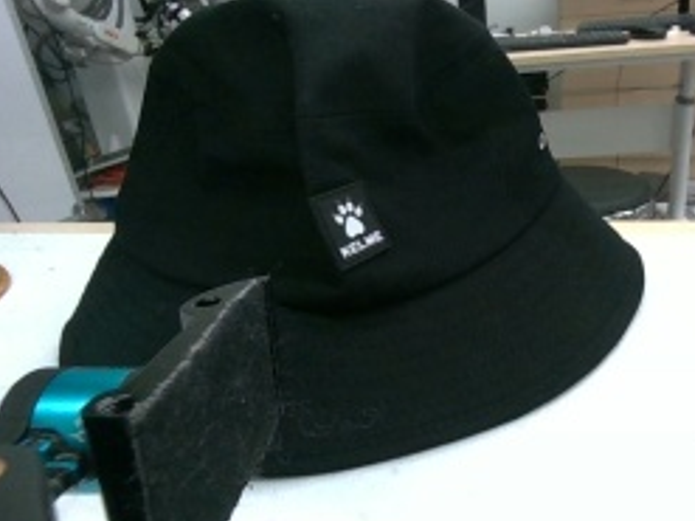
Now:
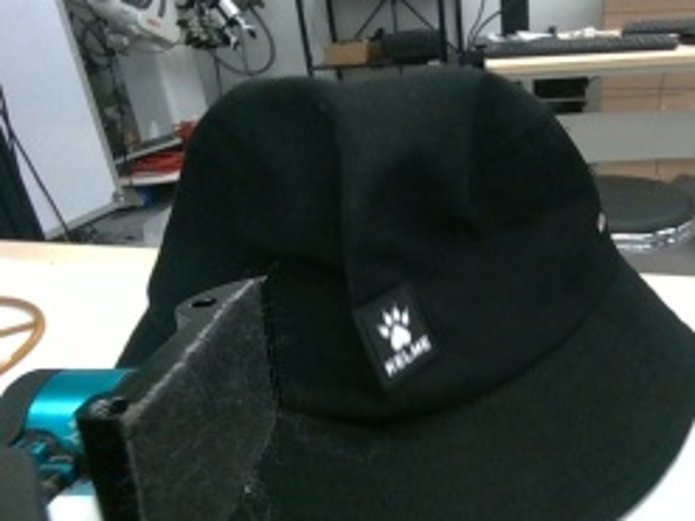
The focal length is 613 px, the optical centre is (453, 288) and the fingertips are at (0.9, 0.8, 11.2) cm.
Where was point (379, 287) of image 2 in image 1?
[334, 180]
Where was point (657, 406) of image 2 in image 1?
[599, 303]
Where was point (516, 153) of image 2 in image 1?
[458, 71]
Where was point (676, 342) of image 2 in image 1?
[615, 251]
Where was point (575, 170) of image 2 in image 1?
[515, 89]
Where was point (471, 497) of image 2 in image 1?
[425, 373]
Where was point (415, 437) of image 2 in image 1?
[371, 324]
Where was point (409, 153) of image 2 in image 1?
[358, 58]
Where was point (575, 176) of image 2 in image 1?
[515, 94]
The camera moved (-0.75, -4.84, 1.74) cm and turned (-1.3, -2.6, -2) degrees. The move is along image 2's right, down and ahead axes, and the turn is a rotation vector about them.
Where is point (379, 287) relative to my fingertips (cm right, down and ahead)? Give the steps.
In image 1: (334, 180)
Lens distortion: small
With the camera's turn undone = (334, 180) rotated by (1.3, 2.6, 2) degrees = (366, 163)
Disparity in y = 163 − 287 = -124 px
Pixels from centre = 163 − 288 = -125 px
Depth = (focal length × move down − pixels from centre × move ahead) ÷ disparity = (613 × (-4.84) − (-125) × 1.74) ÷ (-124) = (-2966.92 − (-217.5)) ÷ (-124) = -2749.42 ÷ (-124) = 22.2 cm
Right of the camera = (x − centre x) × depth ÷ focal length = (379 − 453) × 22.2 ÷ 613 = -2.7 cm
Down from the camera = (y − centre y) × depth ÷ focal length = (287 − 288) × 22.2 ÷ 613 = 0.0 cm
Offset = (right, down, depth) − fingertips = (-2.7, 0.0, 22.2) − (0.9, 0.8, 11.2) = (-3.6, -0.8, 11.0) cm
Between the fingers? no
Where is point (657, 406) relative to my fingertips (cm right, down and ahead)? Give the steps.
In image 1: (599, 303)
Lens distortion: small
With the camera's turn undone = (599, 303) rotated by (1.3, 2.6, 2) degrees = (628, 295)
Disparity in y = 295 − 406 = -111 px
Pixels from centre = 295 − 288 = 7 px
Depth = (focal length × move down − pixels from centre × move ahead) ÷ disparity = (613 × (-4.84) − 7 × 1.74) ÷ (-111) = (-2966.92 − 12.18) ÷ (-111) = -2979.1 ÷ (-111) = 26.8 cm
Right of the camera = (x − centre x) × depth ÷ focal length = (657 − 453) × 26.8 ÷ 613 = 8.9 cm
Down from the camera = (y − centre y) × depth ÷ focal length = (406 − 288) × 26.8 ÷ 613 = 5.2 cm
Offset = (right, down, depth) − fingertips = (8.9, 5.2, 26.8) − (0.9, 0.8, 11.2) = (8.0, 4.4, 15.6) cm
Between the fingers? no
